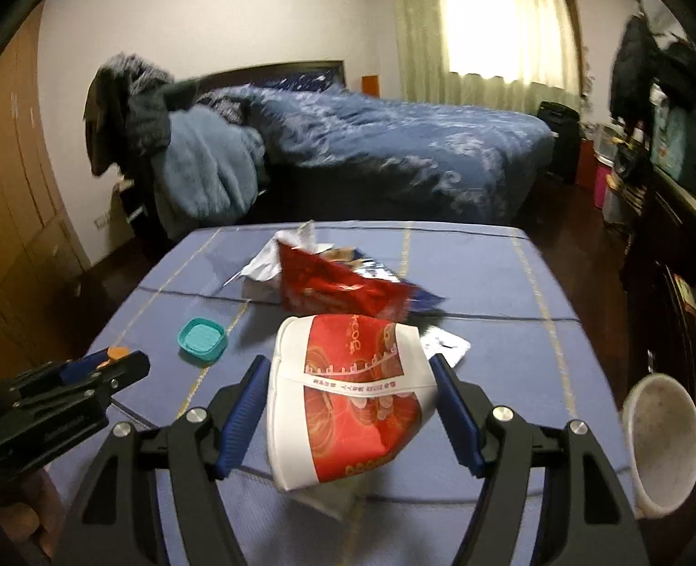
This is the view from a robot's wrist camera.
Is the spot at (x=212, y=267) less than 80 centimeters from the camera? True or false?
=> True
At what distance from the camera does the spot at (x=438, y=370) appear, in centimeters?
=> The depth is 9.8 centimeters.
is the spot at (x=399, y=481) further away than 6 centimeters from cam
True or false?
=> True
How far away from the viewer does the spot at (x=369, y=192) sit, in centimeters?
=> That's 60.3 centimeters.
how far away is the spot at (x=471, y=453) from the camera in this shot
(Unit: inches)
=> 2.3 inches from the camera.
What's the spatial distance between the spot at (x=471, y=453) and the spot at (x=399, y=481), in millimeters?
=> Roughly 114 millimeters.
